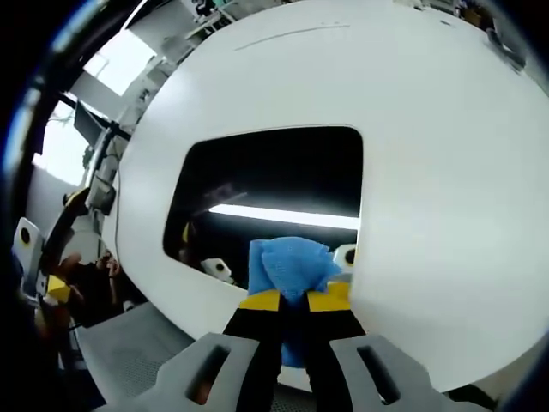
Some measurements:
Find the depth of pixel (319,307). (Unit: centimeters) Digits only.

8.2

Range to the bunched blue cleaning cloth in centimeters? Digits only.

10.3

